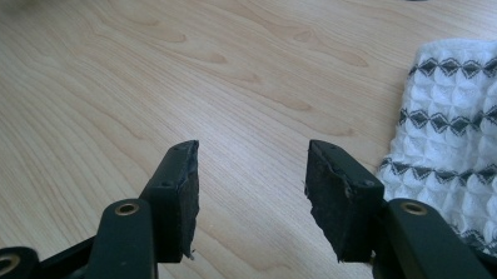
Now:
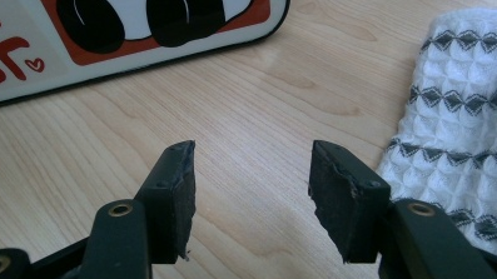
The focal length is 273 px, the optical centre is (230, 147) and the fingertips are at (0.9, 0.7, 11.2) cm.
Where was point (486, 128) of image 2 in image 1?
[470, 148]
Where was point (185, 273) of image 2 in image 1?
out of view
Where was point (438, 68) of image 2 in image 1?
[424, 92]
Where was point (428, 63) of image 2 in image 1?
[415, 87]
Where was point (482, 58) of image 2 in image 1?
[464, 83]
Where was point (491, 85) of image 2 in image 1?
[473, 108]
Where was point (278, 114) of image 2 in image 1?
[277, 135]
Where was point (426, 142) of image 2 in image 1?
[415, 161]
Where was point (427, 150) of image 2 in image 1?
[417, 169]
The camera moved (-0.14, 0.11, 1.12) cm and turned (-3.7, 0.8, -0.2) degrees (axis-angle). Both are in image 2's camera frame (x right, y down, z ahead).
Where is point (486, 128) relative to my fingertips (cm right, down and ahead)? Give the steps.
Match in image 1: (470, 148)
Lens distortion: small
With the camera's turn undone = (470, 148) rotated by (3.7, -0.8, 0.2) degrees = (464, 131)
Shift in x = 464 - 486 = -22 px
Pixels from centre = 464 - 230 = 234 px
Depth = (focal length × move right - pixels from centre × move ahead) / shift = (273 × (-0.14) - 234 × 1.12) / (-22) = (-38.22 - 262.08) / (-22) = -300.3 / (-22) = 13.7 cm
Right of the camera ≈ 13.0 cm
Down from the camera ≈ -0.9 cm
From the fingertips = (right, down, depth) - fingertips = (13.0, -0.9, 13.7) - (0.9, 0.7, 11.2) = (12.1, -1.6, 2.5) cm
Between the fingers? no
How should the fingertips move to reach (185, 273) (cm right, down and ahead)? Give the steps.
Match in image 1: out of view, so can't triangulate
Depth by eye ≈ 14.9 cm
Right of the camera = (x - centre x) × depth / focal length = (185 - 230) × 14.9 / 273 = -2.5 cm
Down from the camera = (y - centre y) × depth / focal length = (273 - 147) × 14.9 / 273 = 6.9 cm
From the fingertips = (right, down, depth) - fingertips = (-2.5, 6.9, 14.9) - (0.9, 0.7, 11.2) = (-3.4, 6.2, 3.7) cm
Between the fingers? no
